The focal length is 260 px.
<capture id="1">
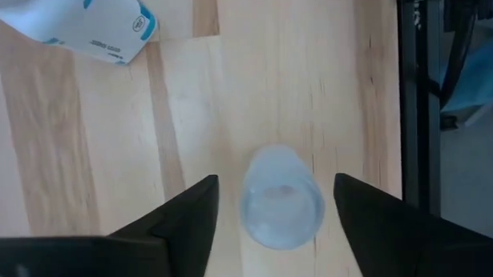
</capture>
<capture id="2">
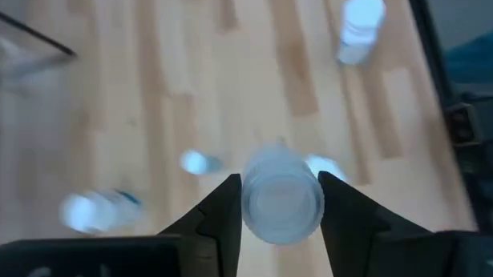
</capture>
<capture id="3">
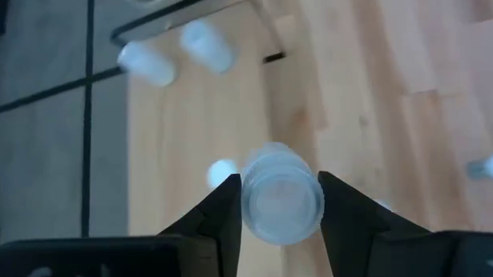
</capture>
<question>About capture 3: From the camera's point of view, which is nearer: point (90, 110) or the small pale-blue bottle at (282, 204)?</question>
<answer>The small pale-blue bottle at (282, 204).</answer>
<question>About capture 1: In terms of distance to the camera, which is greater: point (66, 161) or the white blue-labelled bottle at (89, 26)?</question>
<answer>Point (66, 161).</answer>
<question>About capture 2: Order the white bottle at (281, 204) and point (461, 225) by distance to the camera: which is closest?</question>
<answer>The white bottle at (281, 204).</answer>
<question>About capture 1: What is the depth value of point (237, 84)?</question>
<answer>14.9 cm.</answer>
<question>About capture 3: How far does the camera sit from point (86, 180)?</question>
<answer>162.1 cm.</answer>
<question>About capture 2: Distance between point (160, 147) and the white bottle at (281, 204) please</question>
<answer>33.0 cm.</answer>
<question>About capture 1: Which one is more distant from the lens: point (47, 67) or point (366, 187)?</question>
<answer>Point (47, 67).</answer>
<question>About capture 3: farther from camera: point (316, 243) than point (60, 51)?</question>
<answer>No.</answer>
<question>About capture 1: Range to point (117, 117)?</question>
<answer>15.7 cm.</answer>
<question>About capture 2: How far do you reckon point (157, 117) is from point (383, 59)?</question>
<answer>32.7 cm.</answer>
